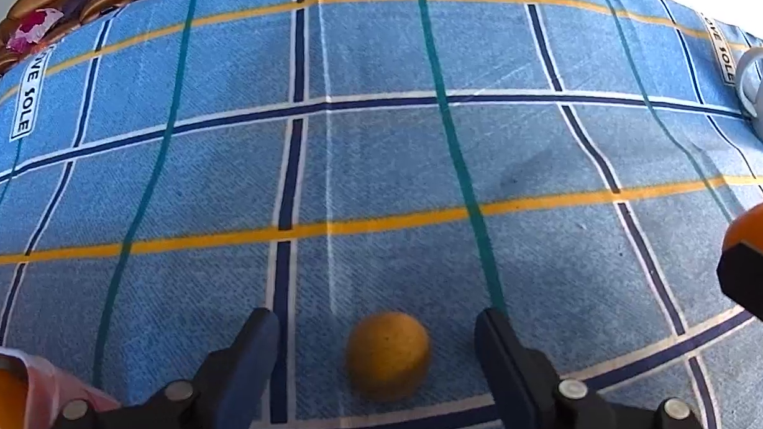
the dull brownish-yellow round fruit seen at (388,349) z distance from camera (cm): 10.0
the dull brownish-yellow round fruit seen at (388,349) width, estimated (cm): 2.4
